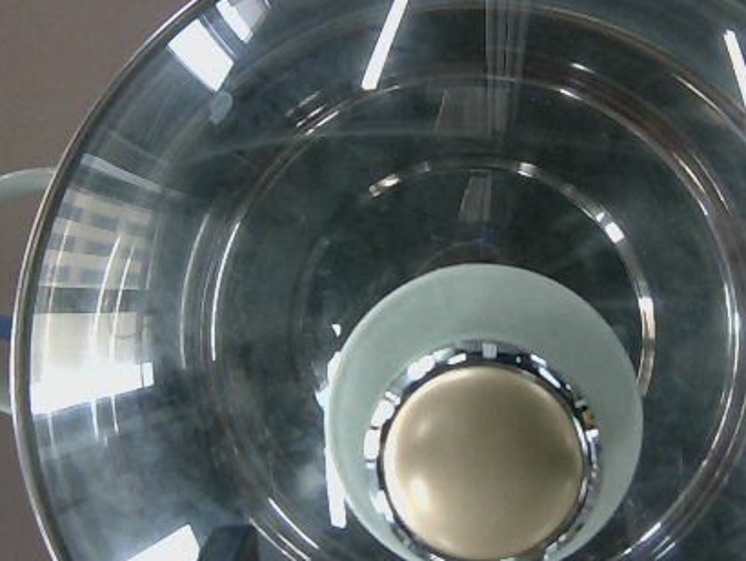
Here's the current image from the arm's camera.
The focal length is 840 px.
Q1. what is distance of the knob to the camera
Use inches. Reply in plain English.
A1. I'd estimate 5.8 in.

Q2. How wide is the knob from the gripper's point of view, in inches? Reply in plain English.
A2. Maybe 1.4 in.

